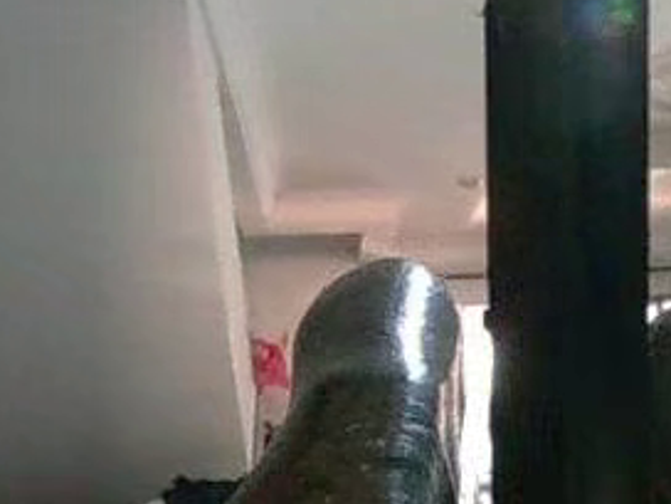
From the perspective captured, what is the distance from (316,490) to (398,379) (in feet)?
0.048

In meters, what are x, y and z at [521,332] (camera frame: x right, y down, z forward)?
(0.013, 0.006, 0.070)

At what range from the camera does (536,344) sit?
69 mm

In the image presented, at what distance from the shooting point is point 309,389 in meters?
0.076

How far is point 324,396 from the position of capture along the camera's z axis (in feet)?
0.244

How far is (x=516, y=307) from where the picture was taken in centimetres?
7.0

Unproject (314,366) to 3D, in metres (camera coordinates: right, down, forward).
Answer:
(-0.002, 0.009, 0.080)

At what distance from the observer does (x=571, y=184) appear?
0.070m

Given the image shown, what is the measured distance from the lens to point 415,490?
6.8cm

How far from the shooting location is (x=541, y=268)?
2.75 inches

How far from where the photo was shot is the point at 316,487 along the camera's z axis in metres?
0.066

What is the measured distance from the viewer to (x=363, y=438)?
0.070 m

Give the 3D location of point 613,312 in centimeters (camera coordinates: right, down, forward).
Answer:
(1.9, 0.4, 6.9)
